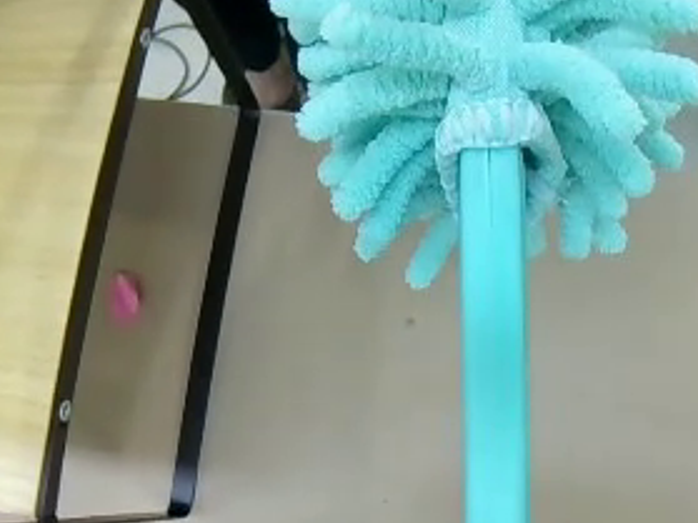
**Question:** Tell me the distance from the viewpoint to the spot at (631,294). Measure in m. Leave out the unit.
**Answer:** 0.417

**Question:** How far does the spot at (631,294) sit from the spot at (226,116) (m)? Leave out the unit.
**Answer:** 0.229

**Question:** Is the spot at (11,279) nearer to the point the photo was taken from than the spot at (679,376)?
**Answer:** yes

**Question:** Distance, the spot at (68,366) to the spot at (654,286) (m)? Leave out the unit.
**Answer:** 0.267

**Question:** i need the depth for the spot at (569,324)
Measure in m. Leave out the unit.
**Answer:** 0.419

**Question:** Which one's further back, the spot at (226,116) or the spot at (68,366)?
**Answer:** spot at (226,116)

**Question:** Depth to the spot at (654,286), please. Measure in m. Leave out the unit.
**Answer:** 0.415

